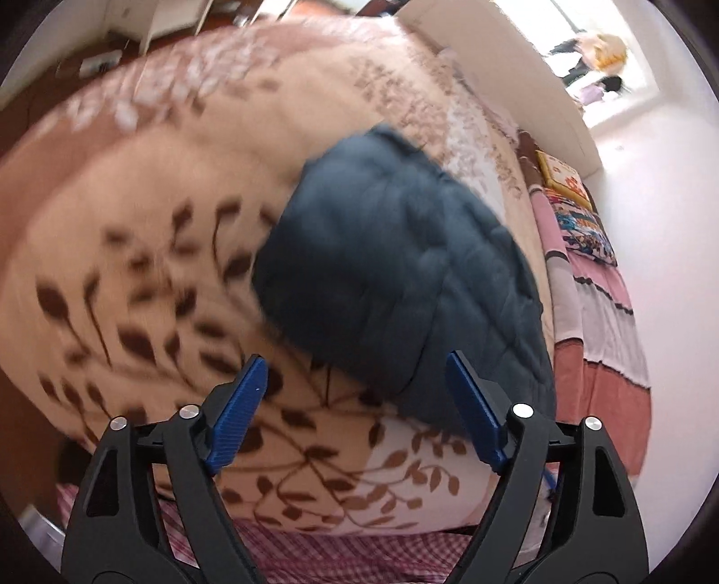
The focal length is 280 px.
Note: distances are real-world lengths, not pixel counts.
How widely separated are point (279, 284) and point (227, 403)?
9.2cm

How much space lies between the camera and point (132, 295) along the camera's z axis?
13.5 cm

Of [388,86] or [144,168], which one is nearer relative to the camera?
[144,168]

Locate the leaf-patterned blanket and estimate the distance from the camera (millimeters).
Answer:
(135, 252), 142 millimeters

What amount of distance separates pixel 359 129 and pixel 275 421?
1.178ft

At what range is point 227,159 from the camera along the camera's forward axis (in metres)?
0.208

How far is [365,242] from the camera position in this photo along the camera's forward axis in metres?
0.164

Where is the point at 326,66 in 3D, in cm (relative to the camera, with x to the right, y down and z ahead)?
(-5.1, -37.9, 35.5)

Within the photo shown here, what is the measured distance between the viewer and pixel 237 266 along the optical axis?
0.619ft

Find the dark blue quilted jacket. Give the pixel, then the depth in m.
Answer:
[396, 279], 0.172 m

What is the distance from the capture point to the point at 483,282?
23.0cm

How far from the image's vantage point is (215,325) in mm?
166

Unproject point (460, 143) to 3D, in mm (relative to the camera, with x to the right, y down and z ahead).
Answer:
(265, -362, 588)

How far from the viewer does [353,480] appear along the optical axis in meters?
0.188

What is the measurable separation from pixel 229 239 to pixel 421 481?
0.292 m

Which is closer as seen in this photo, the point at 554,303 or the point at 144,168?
the point at 144,168

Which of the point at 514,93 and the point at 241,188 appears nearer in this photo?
the point at 241,188

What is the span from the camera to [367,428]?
211 mm

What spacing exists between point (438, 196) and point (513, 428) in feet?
0.772

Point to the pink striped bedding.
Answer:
(598, 324)
